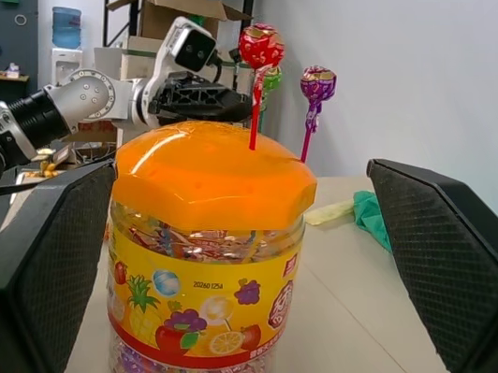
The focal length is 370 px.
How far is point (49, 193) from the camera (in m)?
0.074
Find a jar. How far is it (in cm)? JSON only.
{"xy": [208, 228], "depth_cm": 22.1}
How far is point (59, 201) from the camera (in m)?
0.071
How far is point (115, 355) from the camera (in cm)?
28.6
